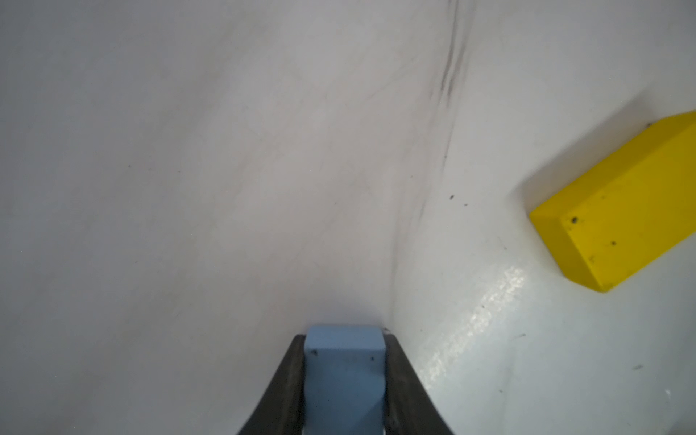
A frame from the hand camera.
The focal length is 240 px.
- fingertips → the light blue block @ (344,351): 1.4 cm
